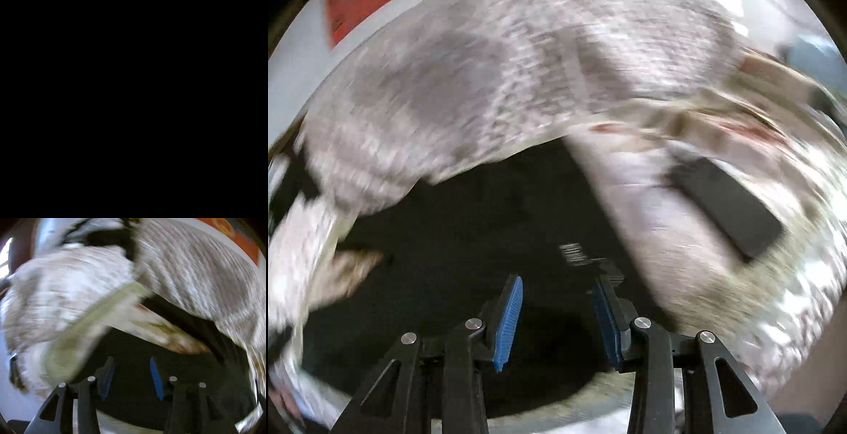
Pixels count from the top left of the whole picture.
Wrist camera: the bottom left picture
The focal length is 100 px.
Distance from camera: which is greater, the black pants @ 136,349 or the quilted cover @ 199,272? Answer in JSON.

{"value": "quilted cover"}

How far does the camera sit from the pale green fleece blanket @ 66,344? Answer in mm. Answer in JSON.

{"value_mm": 165}

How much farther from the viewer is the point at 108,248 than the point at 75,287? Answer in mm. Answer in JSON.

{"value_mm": 82}

